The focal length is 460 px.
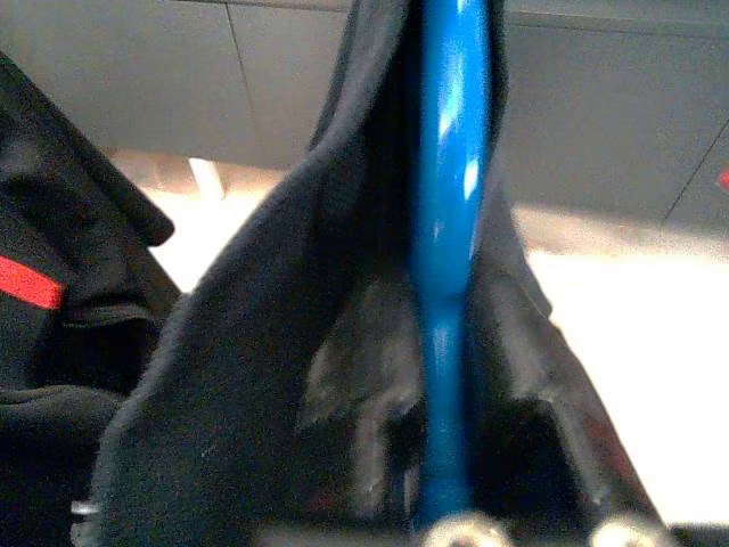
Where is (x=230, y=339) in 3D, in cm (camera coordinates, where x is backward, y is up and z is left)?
(-6.4, -1.0, 1.9)

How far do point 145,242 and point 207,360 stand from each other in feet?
1.13

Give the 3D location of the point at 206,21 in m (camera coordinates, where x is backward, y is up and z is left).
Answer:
(-0.756, 0.404, 0.258)

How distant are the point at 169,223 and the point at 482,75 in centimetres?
37.1

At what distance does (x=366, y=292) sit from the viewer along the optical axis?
0.237 feet

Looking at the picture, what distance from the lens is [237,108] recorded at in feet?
2.84

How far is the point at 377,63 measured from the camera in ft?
0.25

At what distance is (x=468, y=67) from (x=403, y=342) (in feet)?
0.14

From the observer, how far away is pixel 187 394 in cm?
6.2

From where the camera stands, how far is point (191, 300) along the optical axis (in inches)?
2.46

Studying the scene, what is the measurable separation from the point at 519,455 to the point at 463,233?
3.2cm

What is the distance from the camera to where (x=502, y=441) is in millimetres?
61

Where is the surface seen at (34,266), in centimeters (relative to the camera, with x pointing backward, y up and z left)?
(-23.6, 0.0, 17.0)

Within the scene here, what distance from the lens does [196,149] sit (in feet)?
3.15

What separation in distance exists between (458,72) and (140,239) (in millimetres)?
349

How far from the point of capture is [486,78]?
0.07 m

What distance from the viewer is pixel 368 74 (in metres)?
0.08
